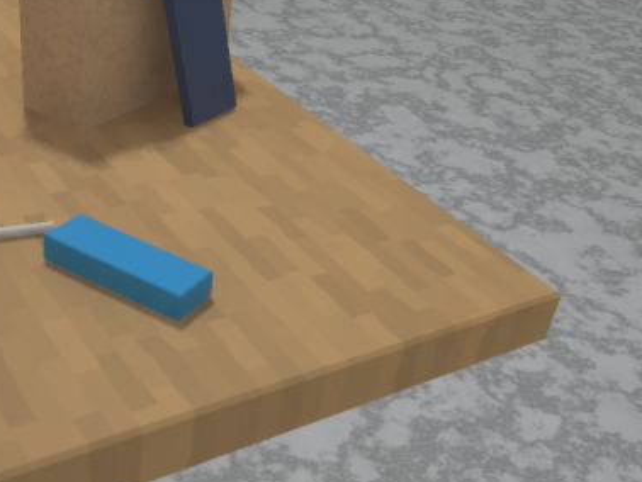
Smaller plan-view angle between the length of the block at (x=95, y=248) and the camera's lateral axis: 28°
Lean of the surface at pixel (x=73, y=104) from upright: 0°
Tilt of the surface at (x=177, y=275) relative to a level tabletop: 0°
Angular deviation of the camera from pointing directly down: 59°
